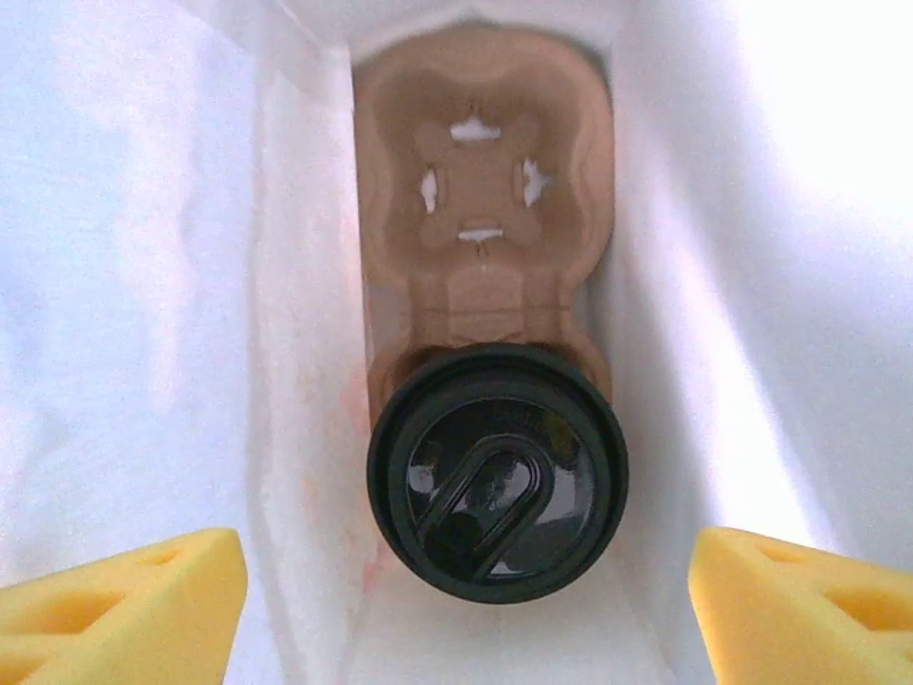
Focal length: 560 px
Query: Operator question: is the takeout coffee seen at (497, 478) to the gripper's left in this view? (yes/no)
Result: no
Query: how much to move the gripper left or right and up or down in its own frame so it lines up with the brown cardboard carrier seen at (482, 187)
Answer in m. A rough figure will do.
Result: Go 0.01 m right and 0.03 m up.
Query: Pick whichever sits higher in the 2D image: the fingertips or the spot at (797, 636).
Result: In the 2D image, the fingertips appear higher than the spot at (797, 636).
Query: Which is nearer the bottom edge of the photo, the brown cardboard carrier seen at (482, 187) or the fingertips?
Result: The fingertips are nearer the bottom of the photo than the brown cardboard carrier seen at (482, 187).
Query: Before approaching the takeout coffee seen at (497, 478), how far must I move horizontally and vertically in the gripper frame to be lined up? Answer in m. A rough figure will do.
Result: You'd move 0.01 m right and 0.05 m down.
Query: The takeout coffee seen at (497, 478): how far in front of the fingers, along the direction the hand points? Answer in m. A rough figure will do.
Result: 0.08 m along the approach axis.
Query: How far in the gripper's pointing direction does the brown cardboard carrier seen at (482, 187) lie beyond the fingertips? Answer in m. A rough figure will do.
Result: 0.19 m more.
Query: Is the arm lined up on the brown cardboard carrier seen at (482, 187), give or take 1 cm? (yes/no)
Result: no
